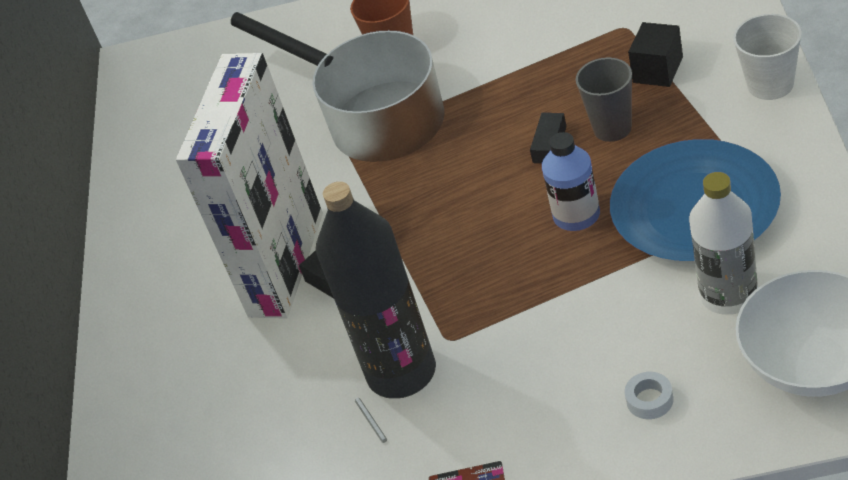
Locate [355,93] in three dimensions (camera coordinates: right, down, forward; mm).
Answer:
(-100, -213, 2229)

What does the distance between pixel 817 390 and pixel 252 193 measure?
0.697m

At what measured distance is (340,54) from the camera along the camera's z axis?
7.141 feet

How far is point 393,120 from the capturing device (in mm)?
2075

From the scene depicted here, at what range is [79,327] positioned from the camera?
2.033 meters

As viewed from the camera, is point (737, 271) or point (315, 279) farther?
point (315, 279)

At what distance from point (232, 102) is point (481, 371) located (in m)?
0.437

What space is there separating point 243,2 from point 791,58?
216.6 centimetres

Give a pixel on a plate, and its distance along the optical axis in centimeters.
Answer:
(676, 187), 196.8 centimeters

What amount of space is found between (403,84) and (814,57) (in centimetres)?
141.1

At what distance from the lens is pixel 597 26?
2227 mm

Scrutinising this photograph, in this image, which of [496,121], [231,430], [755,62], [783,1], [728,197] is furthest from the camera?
[783,1]

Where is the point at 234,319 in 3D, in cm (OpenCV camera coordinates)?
(-24.5, 10.3, 198.2)

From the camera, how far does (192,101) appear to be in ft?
7.579

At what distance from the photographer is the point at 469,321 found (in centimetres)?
189.3

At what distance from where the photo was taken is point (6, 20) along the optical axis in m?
2.022

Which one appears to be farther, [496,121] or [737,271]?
[496,121]

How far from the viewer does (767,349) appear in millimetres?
1754
